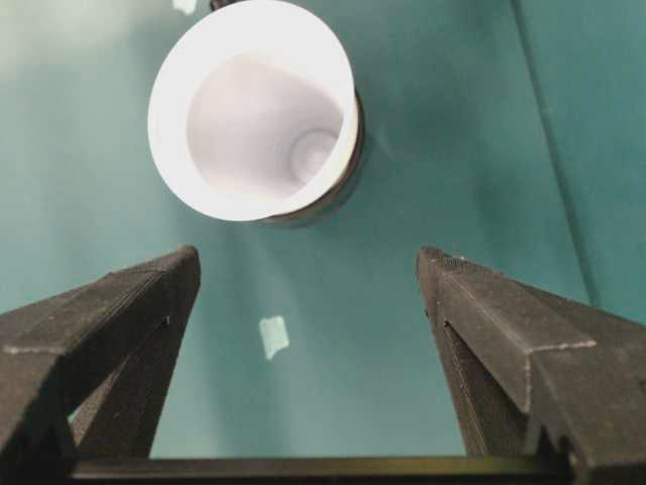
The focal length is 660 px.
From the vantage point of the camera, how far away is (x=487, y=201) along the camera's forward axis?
1.022 ft

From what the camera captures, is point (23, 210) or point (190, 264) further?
point (23, 210)

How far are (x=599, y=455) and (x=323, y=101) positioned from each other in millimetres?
235

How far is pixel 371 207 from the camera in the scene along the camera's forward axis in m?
0.315

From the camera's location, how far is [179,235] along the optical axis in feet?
1.047

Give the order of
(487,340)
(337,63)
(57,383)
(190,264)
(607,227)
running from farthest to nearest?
(607,227), (337,63), (190,264), (487,340), (57,383)

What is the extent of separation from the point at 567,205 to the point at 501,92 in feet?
0.204

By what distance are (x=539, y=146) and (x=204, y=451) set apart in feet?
0.708

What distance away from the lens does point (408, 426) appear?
309 mm

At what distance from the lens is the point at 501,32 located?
314mm

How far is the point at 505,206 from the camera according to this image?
31.1 cm

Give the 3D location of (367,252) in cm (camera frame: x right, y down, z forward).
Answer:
(2.3, 0.0, 31.4)

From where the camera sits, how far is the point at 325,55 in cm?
24.5

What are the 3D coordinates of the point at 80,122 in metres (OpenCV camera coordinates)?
(-0.118, -0.064, 0.325)

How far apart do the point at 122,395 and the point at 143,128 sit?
8.94 inches

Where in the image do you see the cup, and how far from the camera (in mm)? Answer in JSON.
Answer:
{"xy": [251, 111], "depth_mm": 276}

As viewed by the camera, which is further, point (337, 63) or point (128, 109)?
point (128, 109)

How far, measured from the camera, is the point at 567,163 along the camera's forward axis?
1.016 ft
